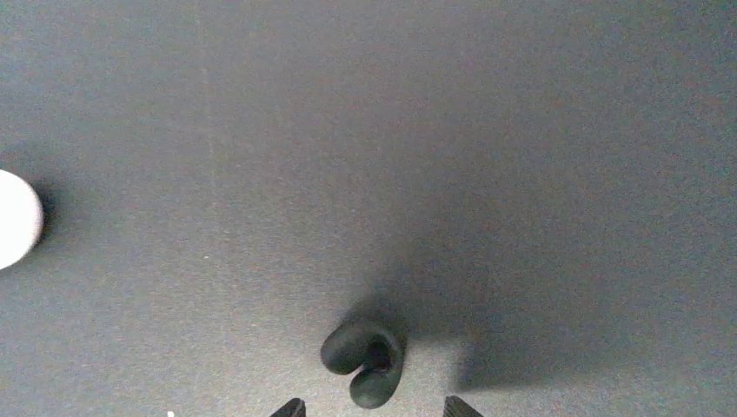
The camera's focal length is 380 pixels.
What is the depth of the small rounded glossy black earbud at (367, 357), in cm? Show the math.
Real span ≈ 2.6 cm
Endpoints: (341, 326), (394, 390)
Apparent span = √((394 - 341)² + (390 - 326)²) = 83 px
Distance from the camera = focal length · real span / apparent span = 380 · 2.6 / 83 = 11.9 cm
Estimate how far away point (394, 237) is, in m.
0.124
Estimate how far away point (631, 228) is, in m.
0.110
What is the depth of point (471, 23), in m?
0.124
